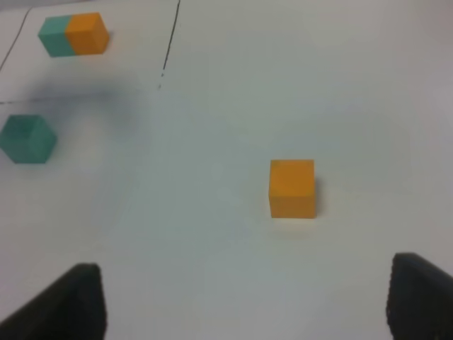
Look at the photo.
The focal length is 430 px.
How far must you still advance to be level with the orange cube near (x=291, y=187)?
242 millimeters

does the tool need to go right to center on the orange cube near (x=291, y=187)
yes

